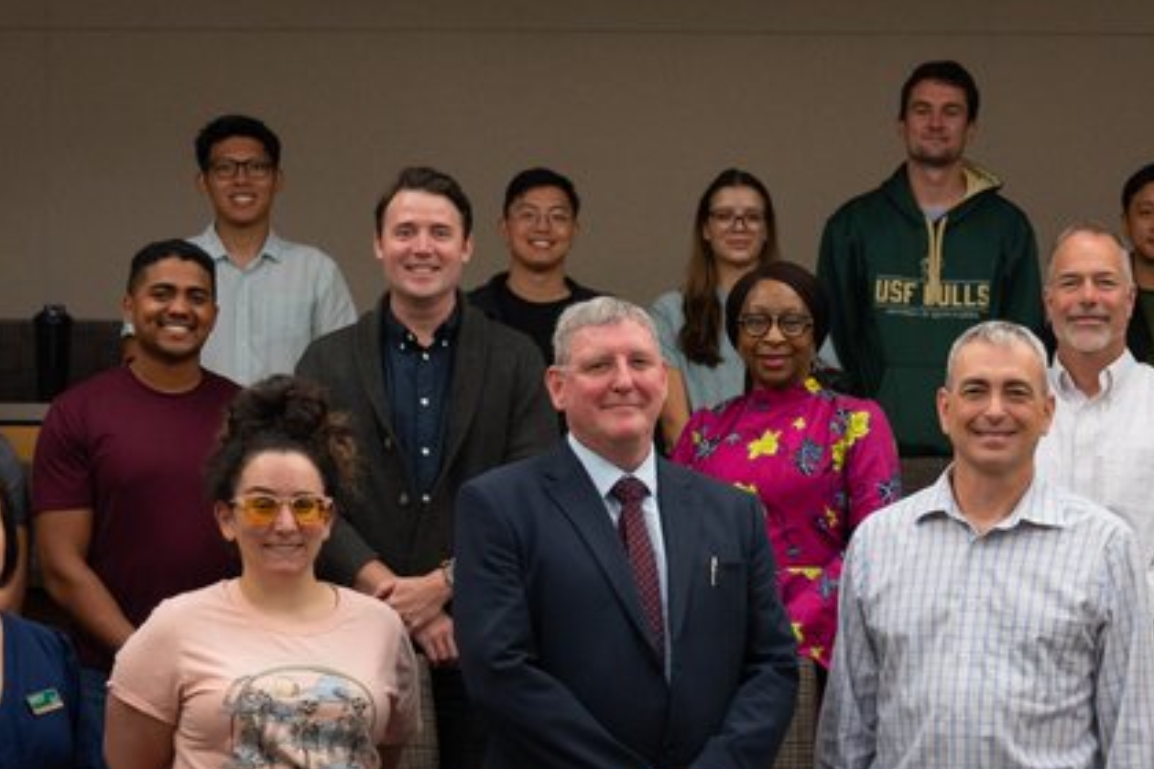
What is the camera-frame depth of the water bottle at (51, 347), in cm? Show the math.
Edge pixels: (50, 304), (52, 400)
Physical size parallel to the image plane ≈ 25.9 cm
Size in pixels = sqrt((52 - 50)^2 + (400 - 304)^2) = 96 px
Focal length ≈ 2840 px
Distance = focal length * physical size / size in pixels = 2840 * 25.9 / 96 = 766.2 cm
